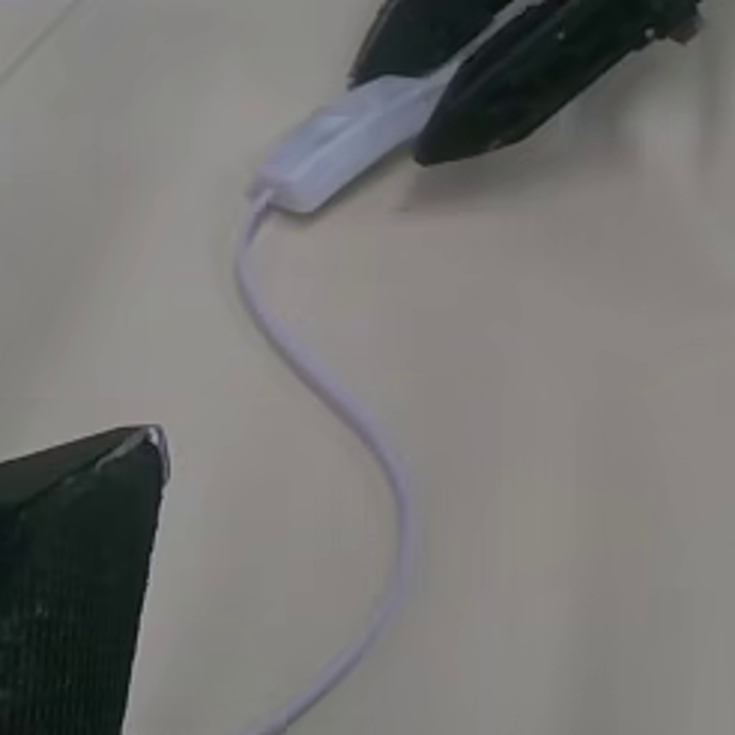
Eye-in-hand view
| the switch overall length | 7.5 cm |
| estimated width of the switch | 2.2 cm |
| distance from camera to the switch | 33.8 cm |
